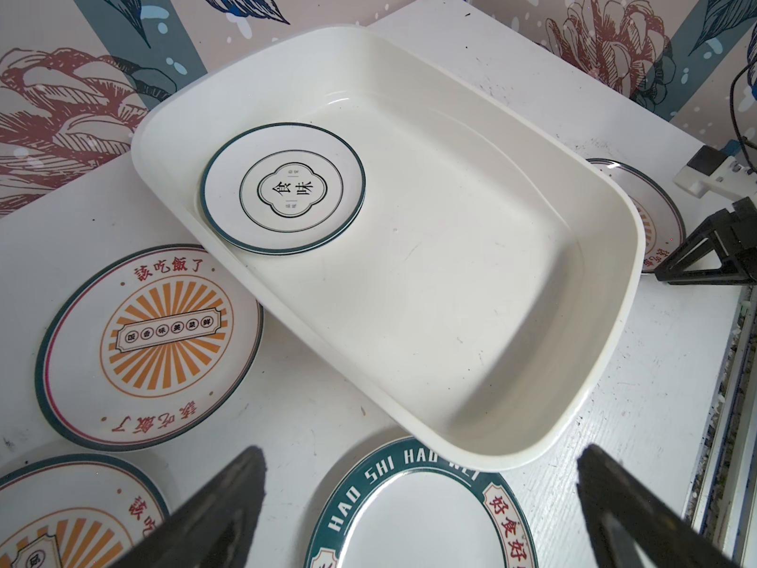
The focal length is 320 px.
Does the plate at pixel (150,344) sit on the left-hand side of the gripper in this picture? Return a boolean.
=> true
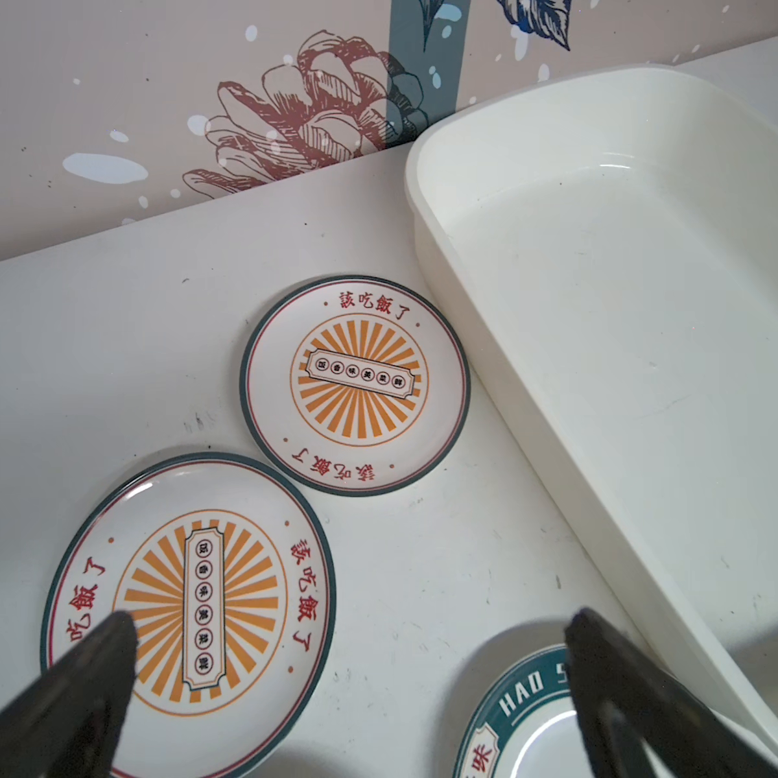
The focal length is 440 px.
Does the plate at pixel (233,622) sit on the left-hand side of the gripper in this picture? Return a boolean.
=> true
